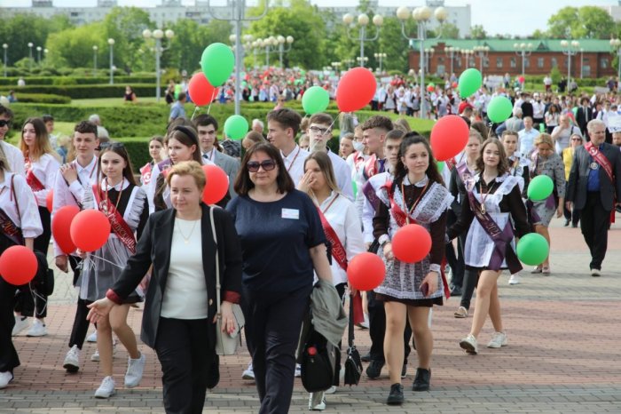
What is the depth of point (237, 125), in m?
10.953
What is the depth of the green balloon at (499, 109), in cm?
1126.6
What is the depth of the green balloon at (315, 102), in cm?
978.9
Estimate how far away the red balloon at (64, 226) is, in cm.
758.6
